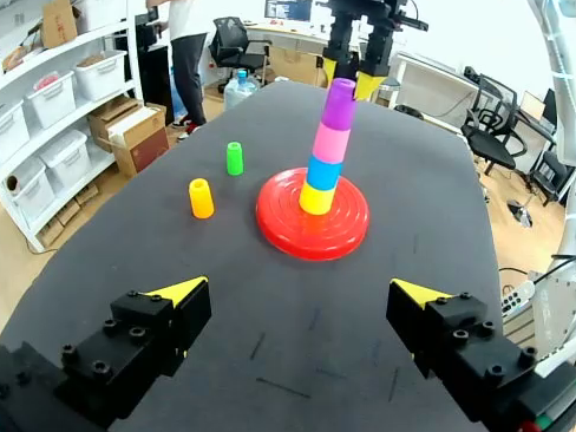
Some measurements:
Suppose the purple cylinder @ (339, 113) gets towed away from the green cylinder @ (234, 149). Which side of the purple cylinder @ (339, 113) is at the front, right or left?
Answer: right
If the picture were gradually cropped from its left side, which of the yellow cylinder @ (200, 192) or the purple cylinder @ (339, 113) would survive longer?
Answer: the purple cylinder
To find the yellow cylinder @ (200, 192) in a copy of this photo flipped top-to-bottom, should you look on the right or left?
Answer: left
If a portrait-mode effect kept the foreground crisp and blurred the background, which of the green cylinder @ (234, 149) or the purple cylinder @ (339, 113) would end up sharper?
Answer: the purple cylinder
